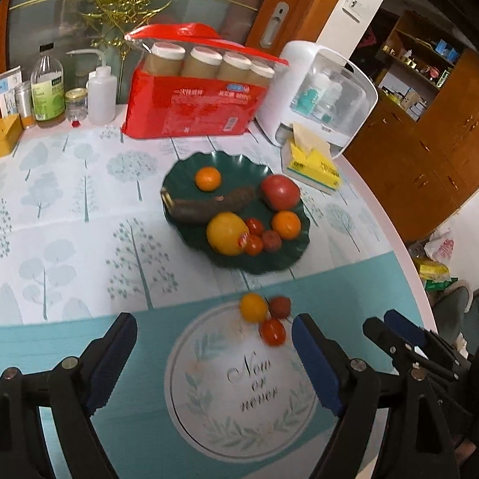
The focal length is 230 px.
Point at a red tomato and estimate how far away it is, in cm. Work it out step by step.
Position in the image: (272, 332)
Edge pixels: (261, 338), (284, 327)
Span in pixels = sqrt((284 - 261)^2 + (338 - 327)^2) = 25 px
True span ≈ 3.0 cm
Distance = focal length * true span / span in pixels = 230 * 3.0 / 25 = 27.6 cm
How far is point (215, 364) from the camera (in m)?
0.24
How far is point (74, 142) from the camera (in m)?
0.35
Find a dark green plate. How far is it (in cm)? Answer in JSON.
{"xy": [183, 177], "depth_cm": 34.9}
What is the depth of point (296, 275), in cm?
33.8
